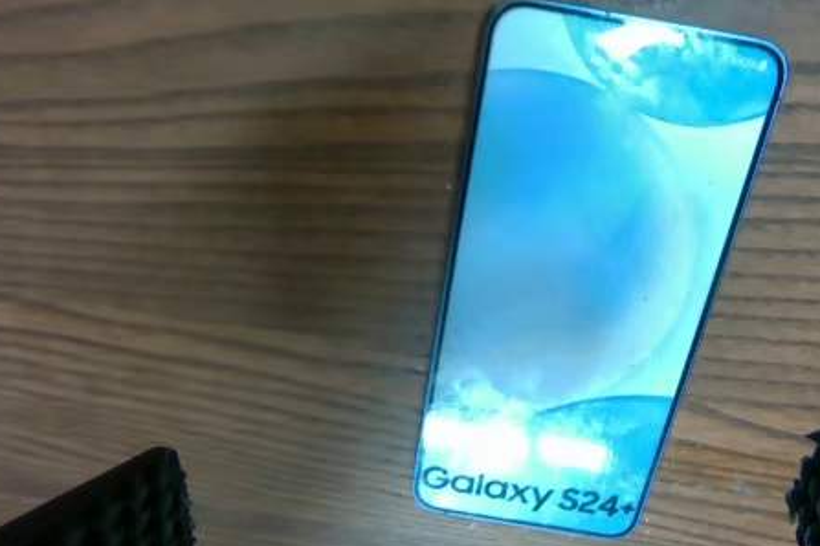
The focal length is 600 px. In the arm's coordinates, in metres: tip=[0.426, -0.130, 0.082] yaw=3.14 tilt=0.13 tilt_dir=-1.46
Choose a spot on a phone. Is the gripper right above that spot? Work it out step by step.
Phone: pixel (626, 107)
Spot straight below the gripper: (476, 301)
Error right in the image ≈ 0.037 m
Error up in the image ≈ 0.054 m
Image right, in the arm's axes = (cos(yaw), sin(yaw)) = (cos(3.14), sin(3.14)) = (-1.000, 0.002)
Image up, in the arm's axes = (-sin(yaw), cos(yaw)) = (-0.002, -1.000)
Move = error right × image right + error up × image up = 0.037 × (-1.000, 0.002) + 0.054 × (-0.002, -1.000) = (-0.037, -0.054) m
Goal = tip + move = (0.426, -0.130) + (-0.037, -0.054) = (0.389, -0.184) m
Length of the move = √((-0.037)² + (-0.054)²) = 0.065 m
Lined up (within 0.02 m)? 0.065 ≥ 0.02, so no
